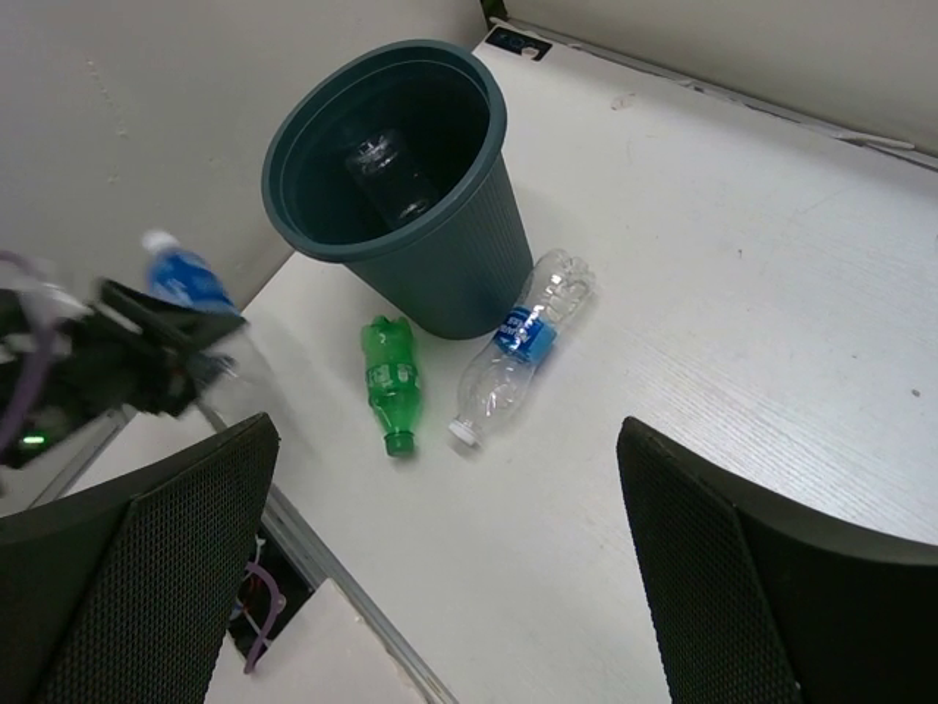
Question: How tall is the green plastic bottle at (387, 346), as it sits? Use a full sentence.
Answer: As it sits, the green plastic bottle at (387, 346) is 59 mm tall.

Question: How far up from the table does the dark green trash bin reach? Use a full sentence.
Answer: The dark green trash bin rises 246 mm from the table.

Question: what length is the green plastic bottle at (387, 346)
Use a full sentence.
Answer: The length of the green plastic bottle at (387, 346) is about 158 mm.

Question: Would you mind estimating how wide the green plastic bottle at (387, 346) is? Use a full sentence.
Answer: The span of the green plastic bottle at (387, 346) from edge to edge is 55 mm.

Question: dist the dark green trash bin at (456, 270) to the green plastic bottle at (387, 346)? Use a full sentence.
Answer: The actual distance between the dark green trash bin at (456, 270) and the green plastic bottle at (387, 346) is close to 155 mm.

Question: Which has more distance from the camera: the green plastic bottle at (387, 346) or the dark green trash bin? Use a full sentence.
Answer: Of the dark green trash bin and the green plastic bottle at (387, 346), the one with the larger depth is the green plastic bottle.

